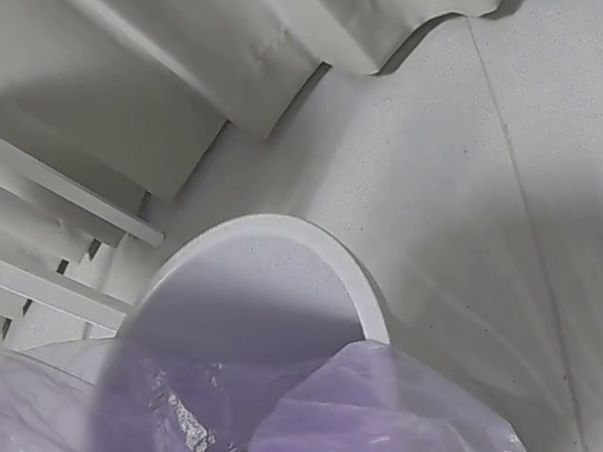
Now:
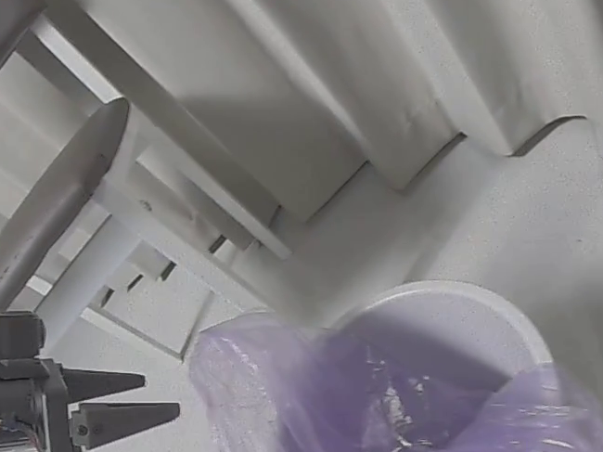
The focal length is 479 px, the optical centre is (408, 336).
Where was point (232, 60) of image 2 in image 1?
[46, 35]
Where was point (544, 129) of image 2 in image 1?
[413, 36]
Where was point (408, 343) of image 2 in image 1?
[237, 315]
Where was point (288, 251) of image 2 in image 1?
[161, 237]
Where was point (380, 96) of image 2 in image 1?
[217, 36]
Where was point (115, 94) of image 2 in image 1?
out of view
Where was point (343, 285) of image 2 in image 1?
hidden
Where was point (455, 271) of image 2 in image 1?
[331, 217]
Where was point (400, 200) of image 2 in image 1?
[267, 151]
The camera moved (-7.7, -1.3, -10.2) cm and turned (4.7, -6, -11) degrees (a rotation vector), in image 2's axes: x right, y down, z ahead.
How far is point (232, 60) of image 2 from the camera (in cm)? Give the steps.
Same point in image 1: (46, 35)
Lens distortion: too large to triangulate
Depth by eye ≈ 69.2 cm
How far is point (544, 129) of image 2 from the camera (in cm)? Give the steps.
Same point in image 1: (413, 36)
Lens distortion: too large to triangulate
Depth by eye ≈ 73.6 cm
